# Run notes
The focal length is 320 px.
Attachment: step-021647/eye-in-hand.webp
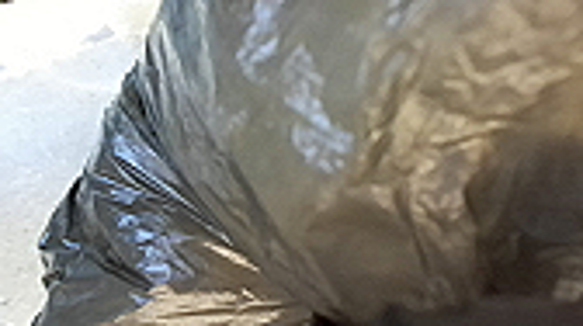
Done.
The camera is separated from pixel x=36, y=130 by 20.2 inches.
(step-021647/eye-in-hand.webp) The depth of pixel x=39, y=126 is 20.3 inches.
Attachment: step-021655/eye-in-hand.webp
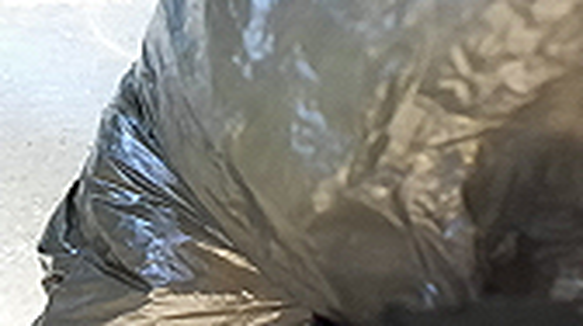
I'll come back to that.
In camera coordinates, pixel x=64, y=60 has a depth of 21.0 inches.
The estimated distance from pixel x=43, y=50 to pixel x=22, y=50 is 1.2 inches.
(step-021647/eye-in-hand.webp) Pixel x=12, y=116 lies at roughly 20.2 inches from the camera.
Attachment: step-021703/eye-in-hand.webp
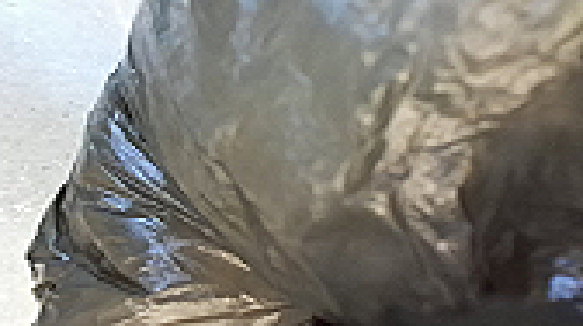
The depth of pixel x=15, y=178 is 15.7 inches.
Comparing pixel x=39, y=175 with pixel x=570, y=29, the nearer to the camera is pixel x=570, y=29.
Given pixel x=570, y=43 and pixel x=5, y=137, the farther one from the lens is pixel x=5, y=137.
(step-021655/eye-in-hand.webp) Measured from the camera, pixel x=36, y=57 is 20.7 inches away.
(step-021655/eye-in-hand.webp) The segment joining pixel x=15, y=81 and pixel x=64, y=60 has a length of 3.1 inches.
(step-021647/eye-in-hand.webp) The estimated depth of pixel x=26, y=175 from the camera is 19.4 inches.
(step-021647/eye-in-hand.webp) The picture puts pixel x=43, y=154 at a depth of 19.9 inches.
